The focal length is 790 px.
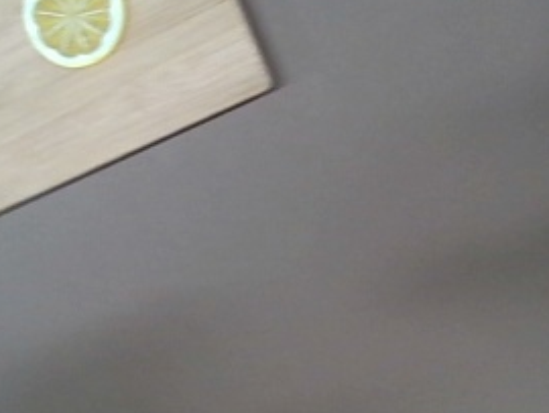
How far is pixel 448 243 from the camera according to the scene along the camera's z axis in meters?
0.463

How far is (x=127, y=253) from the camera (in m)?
0.488

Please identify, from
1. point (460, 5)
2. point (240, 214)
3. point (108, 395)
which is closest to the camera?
point (460, 5)

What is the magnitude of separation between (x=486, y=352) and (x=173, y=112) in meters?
0.235

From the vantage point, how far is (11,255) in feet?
1.632

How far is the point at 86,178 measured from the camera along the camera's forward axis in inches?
18.99

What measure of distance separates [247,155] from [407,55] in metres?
0.107

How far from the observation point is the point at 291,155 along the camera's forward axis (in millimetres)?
465

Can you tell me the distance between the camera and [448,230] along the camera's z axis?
1.516ft

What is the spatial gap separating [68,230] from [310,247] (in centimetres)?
15.1

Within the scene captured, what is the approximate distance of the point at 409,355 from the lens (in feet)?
1.571

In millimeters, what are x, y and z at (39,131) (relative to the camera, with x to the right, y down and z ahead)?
(-140, -44, 469)

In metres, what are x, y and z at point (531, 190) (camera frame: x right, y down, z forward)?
(0.146, -0.009, 0.452)

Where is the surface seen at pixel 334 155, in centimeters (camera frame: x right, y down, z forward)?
(3.4, -2.9, 46.2)

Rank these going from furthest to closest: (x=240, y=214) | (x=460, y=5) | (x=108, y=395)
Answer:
(x=108, y=395) → (x=240, y=214) → (x=460, y=5)

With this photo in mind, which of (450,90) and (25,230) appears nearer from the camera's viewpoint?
(450,90)

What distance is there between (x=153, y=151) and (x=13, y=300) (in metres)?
0.137

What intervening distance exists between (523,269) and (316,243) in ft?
0.400

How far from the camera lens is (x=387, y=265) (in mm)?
470

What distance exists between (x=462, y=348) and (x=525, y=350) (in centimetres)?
3.7

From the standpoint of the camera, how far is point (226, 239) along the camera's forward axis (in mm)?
479

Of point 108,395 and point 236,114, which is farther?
point 108,395

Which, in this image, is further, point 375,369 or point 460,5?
point 375,369
